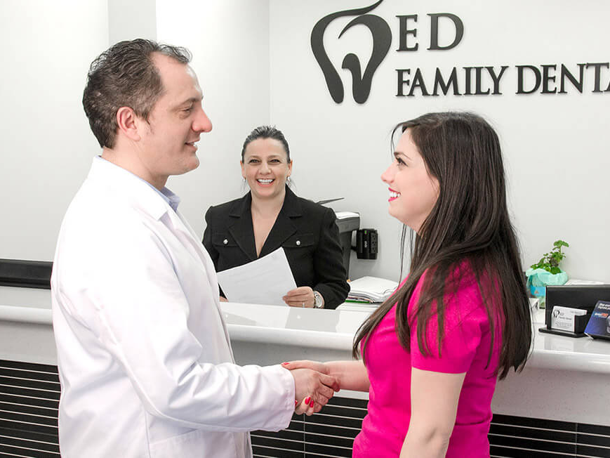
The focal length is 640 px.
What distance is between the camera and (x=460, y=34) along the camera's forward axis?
4.41m

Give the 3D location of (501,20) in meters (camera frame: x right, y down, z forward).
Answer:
(1.34, -1.42, 4.35)

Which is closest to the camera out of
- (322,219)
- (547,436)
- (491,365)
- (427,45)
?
(491,365)

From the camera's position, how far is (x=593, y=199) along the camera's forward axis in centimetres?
425

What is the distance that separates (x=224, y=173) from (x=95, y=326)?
323 centimetres

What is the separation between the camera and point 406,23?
4.53 m

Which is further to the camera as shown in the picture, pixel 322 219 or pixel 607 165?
pixel 607 165

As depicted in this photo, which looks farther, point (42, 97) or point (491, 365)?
point (42, 97)

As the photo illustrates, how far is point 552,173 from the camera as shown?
14.2 feet

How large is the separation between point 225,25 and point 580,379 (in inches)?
138

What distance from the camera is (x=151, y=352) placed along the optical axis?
122 cm

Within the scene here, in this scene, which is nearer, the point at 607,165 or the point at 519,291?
the point at 519,291

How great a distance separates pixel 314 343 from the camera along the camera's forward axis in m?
1.79

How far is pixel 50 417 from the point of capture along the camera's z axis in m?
2.21

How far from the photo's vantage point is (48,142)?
11.2 feet

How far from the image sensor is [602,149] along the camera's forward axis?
421 cm

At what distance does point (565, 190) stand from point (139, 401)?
368cm

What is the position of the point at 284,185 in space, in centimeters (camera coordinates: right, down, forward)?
(-9, -20, 292)

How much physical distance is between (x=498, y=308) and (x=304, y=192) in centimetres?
378

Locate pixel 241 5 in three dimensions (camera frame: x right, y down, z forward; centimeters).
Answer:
(-45, -159, 456)

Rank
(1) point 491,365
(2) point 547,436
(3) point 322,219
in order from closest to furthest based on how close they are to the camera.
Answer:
(1) point 491,365 → (2) point 547,436 → (3) point 322,219

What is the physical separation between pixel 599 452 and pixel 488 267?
0.75 m

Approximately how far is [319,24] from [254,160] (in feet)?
7.56
